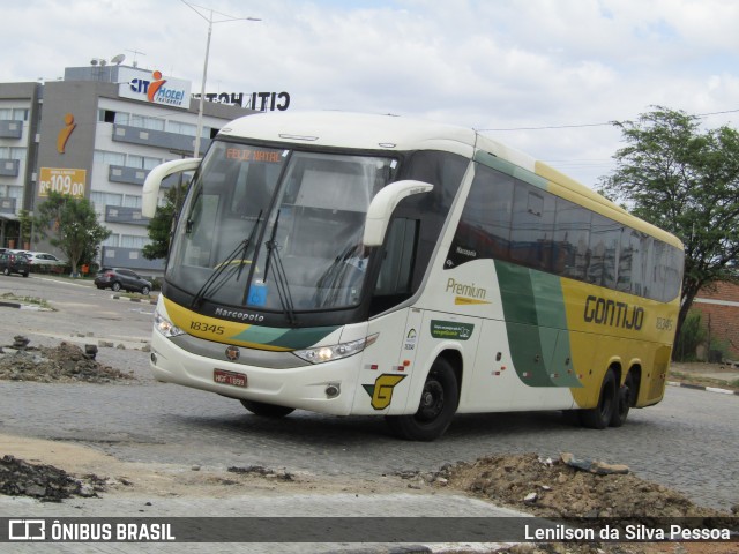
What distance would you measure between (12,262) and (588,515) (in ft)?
192

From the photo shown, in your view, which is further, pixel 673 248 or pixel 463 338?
pixel 673 248

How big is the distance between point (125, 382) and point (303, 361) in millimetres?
5449

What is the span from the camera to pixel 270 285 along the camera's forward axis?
1090 centimetres

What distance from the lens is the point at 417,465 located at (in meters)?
10.7

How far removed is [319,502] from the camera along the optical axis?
310 inches

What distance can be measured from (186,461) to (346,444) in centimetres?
288

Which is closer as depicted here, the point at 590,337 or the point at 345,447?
the point at 345,447

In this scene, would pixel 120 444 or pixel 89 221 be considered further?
pixel 89 221

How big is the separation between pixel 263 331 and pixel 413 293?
1.82m

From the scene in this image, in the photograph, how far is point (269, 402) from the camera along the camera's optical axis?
1081 cm

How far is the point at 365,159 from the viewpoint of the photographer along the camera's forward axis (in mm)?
11234

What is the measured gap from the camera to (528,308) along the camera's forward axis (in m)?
14.4

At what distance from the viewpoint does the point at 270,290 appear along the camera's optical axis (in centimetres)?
1089

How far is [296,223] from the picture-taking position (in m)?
11.0

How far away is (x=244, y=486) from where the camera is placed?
8109 millimetres

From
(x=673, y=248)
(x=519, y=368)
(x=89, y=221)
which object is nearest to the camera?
(x=519, y=368)

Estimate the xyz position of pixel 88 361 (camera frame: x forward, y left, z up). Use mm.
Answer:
(15438, 4206, -1270)

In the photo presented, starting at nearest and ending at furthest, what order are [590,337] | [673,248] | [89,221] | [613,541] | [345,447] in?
[613,541], [345,447], [590,337], [673,248], [89,221]

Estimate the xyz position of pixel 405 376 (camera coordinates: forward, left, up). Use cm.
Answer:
(1150, -41, -111)

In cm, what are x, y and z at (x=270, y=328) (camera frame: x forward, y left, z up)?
(1076, 103, -54)

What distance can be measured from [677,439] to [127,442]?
10.2m

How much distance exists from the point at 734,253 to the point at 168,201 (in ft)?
137
